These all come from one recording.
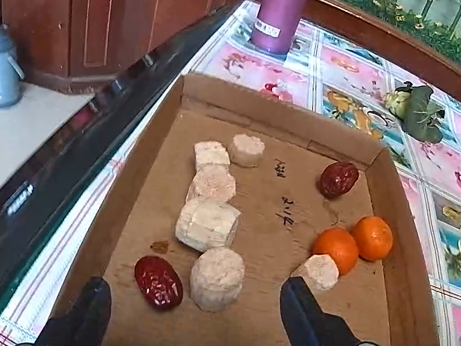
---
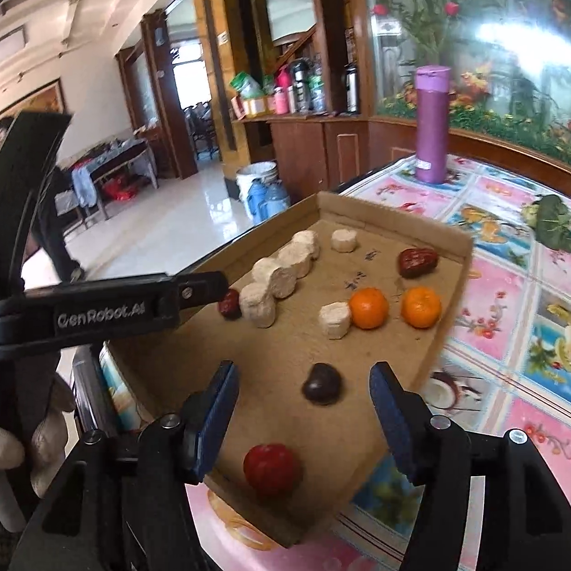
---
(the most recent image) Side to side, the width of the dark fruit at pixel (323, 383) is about 25 millimeters.
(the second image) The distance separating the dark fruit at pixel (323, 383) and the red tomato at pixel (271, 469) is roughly 61 millimeters.
